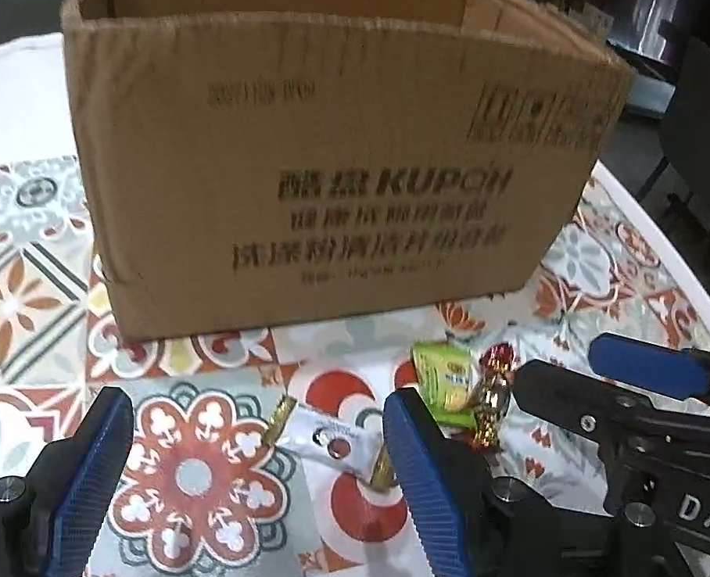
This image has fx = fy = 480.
Query: Can the camera see the cardboard box right now? Write 1 for yes and 0 for no.
Result: 1
Query: Distance, point [125, 328] to the white sachet at [334, 438]?
Result: approximately 4.1 inches
Query: How far is point [589, 453] from where the picture was taken?
Result: approximately 8.9 inches
Query: What's the distance from my viewpoint to point [602, 480]?
Result: approximately 8.5 inches
